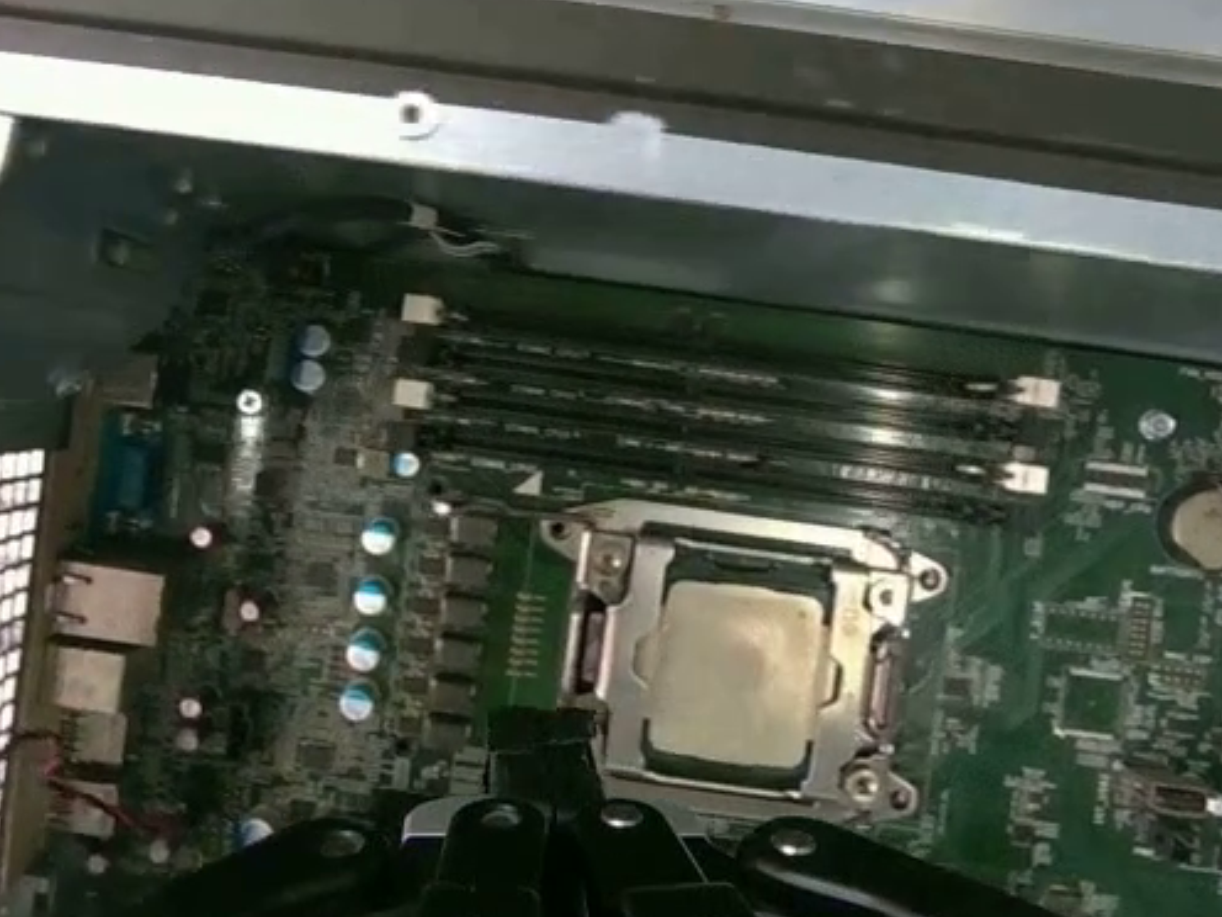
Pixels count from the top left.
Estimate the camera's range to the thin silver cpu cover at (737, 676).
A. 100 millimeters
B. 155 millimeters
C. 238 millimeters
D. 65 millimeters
C. 238 millimeters
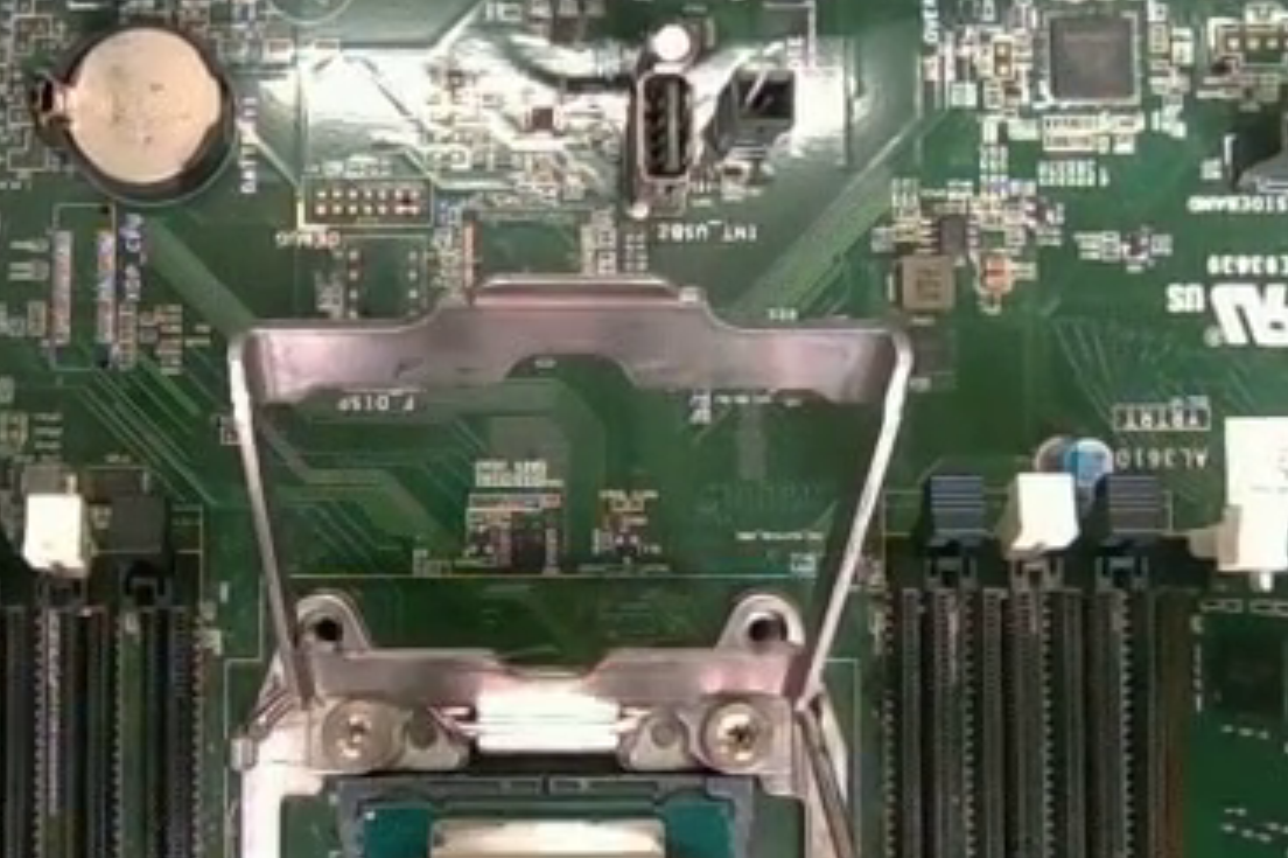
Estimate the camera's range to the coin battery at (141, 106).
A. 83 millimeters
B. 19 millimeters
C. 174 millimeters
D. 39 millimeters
C. 174 millimeters
